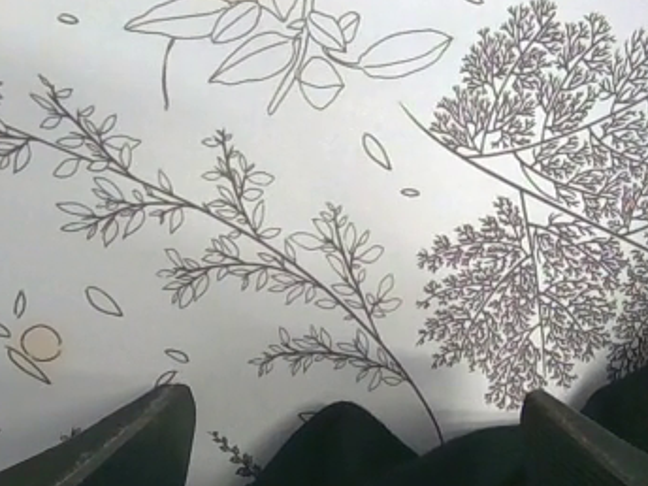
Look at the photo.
Estimate how far from the lens the point at (185, 80) is. Tell me briefly.
Answer:
Roughly 144mm.
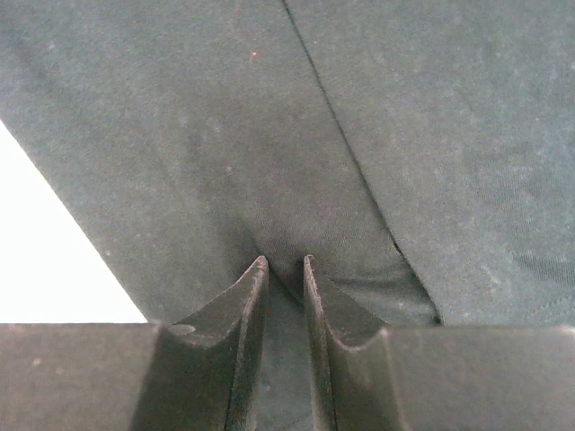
Estimate how far from the lens the point at (375, 132) is. Tell me briefly.
Answer:
Roughly 140mm.
